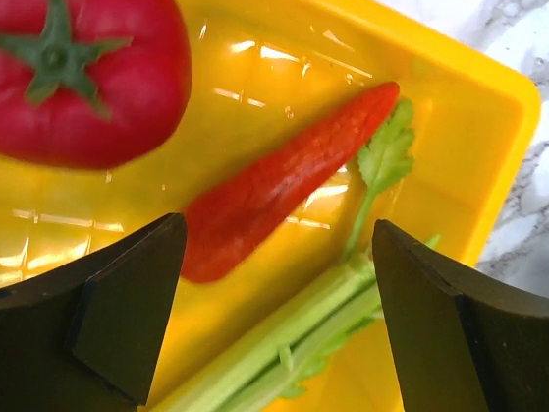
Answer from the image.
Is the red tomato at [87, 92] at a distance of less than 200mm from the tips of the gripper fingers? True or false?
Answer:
True
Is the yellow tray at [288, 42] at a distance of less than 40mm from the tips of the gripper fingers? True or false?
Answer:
False
